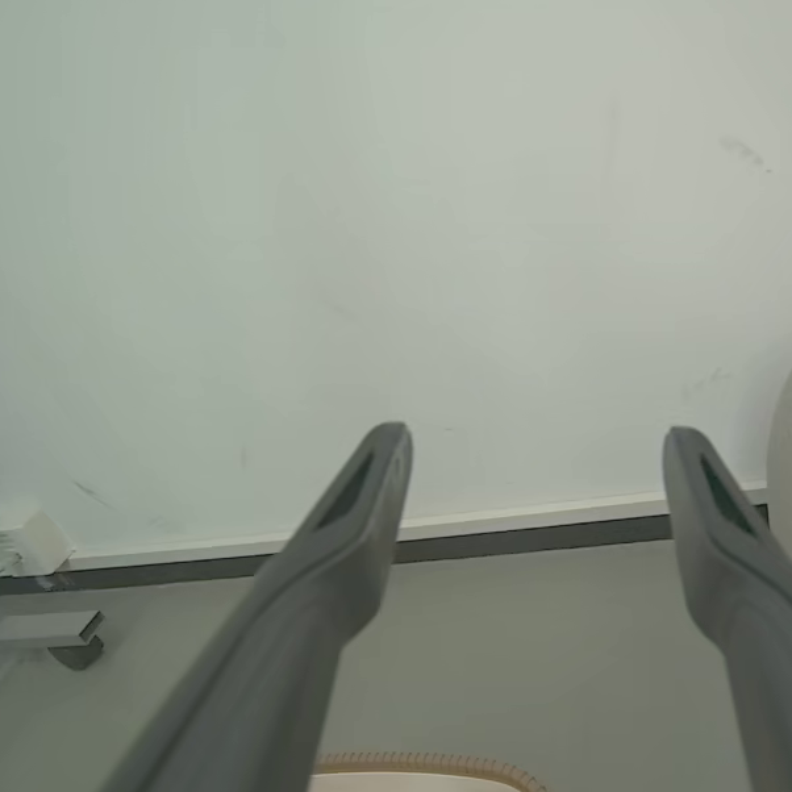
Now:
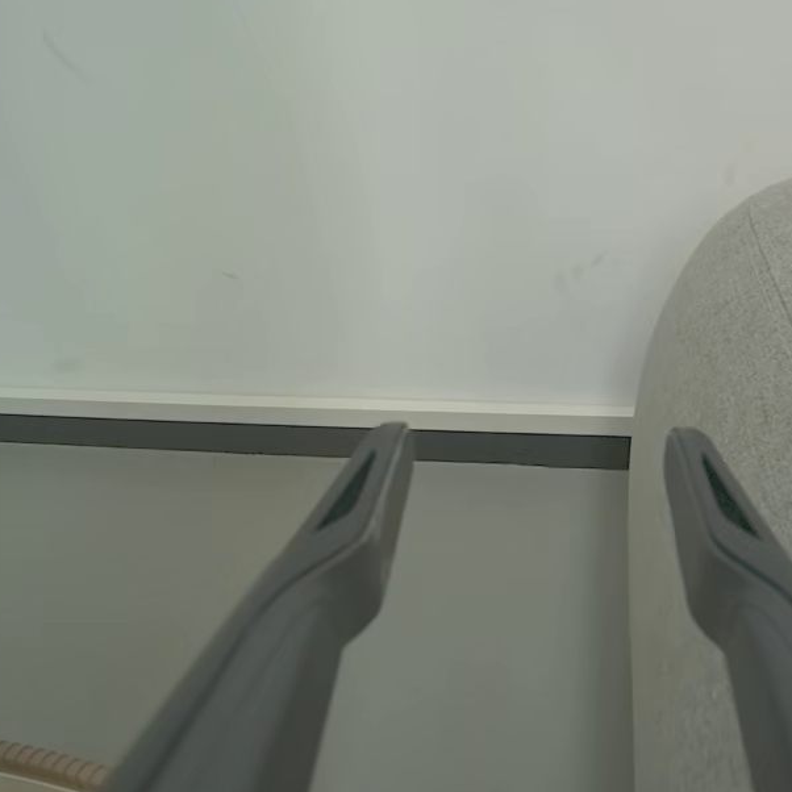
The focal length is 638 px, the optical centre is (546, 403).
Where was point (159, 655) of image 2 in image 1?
[442, 713]
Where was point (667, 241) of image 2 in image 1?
[763, 354]
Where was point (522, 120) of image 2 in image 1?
[646, 294]
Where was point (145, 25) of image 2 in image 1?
[388, 280]
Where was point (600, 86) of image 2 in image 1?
[697, 264]
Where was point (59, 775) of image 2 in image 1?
[450, 769]
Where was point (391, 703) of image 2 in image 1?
[619, 728]
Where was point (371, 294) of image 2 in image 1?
[548, 426]
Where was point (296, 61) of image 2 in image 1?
[489, 285]
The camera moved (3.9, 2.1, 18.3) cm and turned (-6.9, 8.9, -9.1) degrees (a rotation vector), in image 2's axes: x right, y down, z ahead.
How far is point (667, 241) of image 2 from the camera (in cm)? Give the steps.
Match in image 1: (763, 354)
Lens distortion: small
With the camera's turn undone = (763, 354) rotated by (6.9, -8.9, 9.1) degrees = (670, 306)
Shift in y = 306 - 241 = 65 px
Pixels from centre = 306 - 403 = -97 px
Depth = (focal length · move down - pixels from centre · move ahead) / shift = (638 · 2.1 - (-97) · 18.3) / 65 = (1339.8 - (-1775.1)) / 65 = 3114.9 / 65 = 47.9 cm
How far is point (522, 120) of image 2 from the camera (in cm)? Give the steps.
Match in image 1: (646, 294)
Lens distortion: small
With the camera's turn undone = (646, 294) rotated by (6.9, -8.9, 9.1) degrees = (570, 225)
Shift in y = 225 - 120 = 105 px
Pixels from centre = 225 - 403 = -178 px
Depth = (focal length · move down - pixels from centre · move ahead) / shift = (638 · 2.1 - (-178) · 18.3) / 105 = (1339.8 - (-3257.4)) / 105 = 4597.2 / 105 = 43.8 cm
